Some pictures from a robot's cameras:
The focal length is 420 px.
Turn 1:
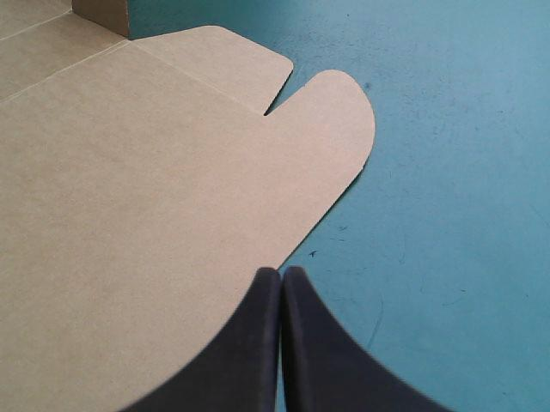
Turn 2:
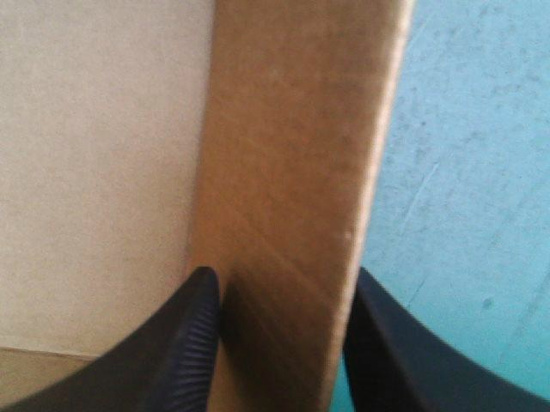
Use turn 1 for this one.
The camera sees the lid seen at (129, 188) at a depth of 31.8 centimetres.
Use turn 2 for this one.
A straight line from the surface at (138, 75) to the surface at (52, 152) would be 4.5 centimetres long.
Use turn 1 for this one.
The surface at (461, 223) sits 32.7 centimetres from the camera.
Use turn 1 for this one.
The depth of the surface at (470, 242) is 31.6 centimetres.
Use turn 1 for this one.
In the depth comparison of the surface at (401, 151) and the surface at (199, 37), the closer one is the surface at (401, 151).
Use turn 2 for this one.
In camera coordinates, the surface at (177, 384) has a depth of 7.7 centimetres.
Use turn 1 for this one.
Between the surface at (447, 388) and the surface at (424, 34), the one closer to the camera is the surface at (447, 388).
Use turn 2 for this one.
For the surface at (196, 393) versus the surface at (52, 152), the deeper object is the surface at (52, 152).
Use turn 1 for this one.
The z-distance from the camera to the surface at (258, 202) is 32.2 centimetres.
